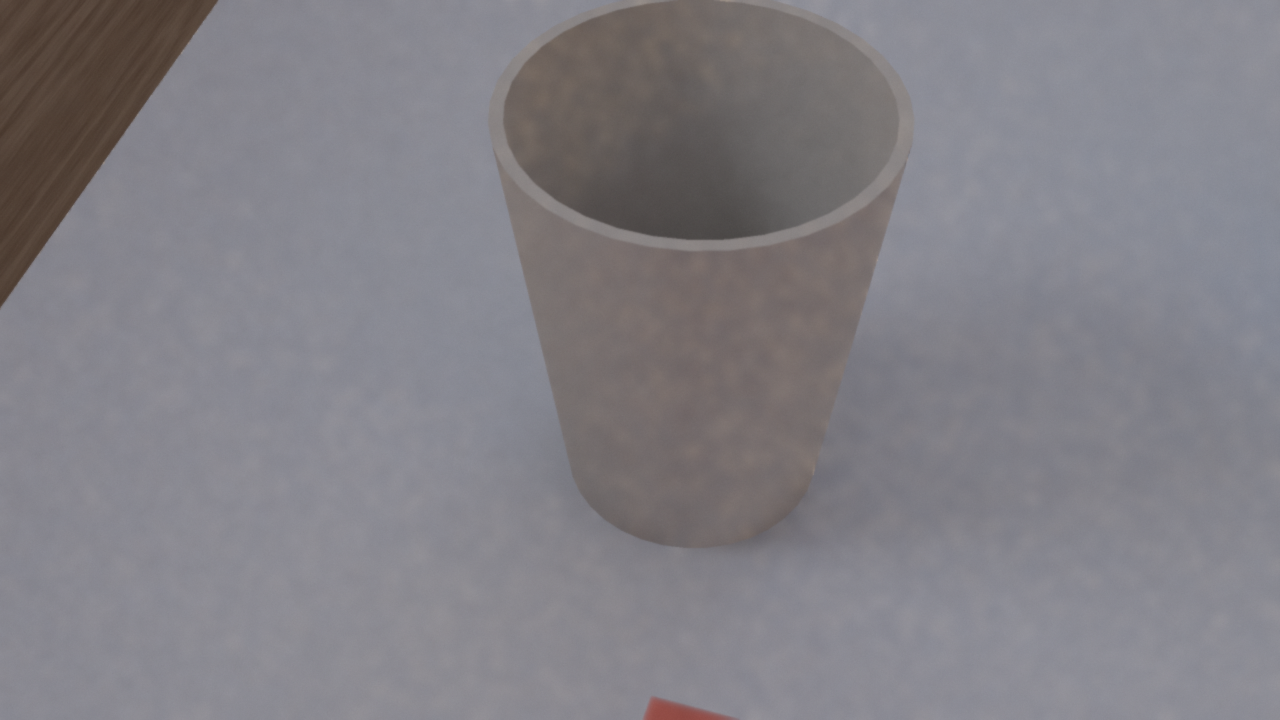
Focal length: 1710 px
Query: How far is pixel (628, 310) away from the cup at (698, 327) in inches?
Result: Approx. 0.5 inches
Query: How far is pixel (805, 1) away from pixel (507, 403) in inches?
Result: Approx. 7.8 inches
Query: How far is pixel (693, 709) away from pixel (649, 131) in inches?
Result: Approx. 10.3 inches
Query: How far is pixel (692, 534) away from pixel (697, 503) in inches?
Result: Approx. 0.5 inches
Query: Guess how far the cup at (698, 327) is from the lens. (Unit: inches)
Result: Approx. 13.0 inches
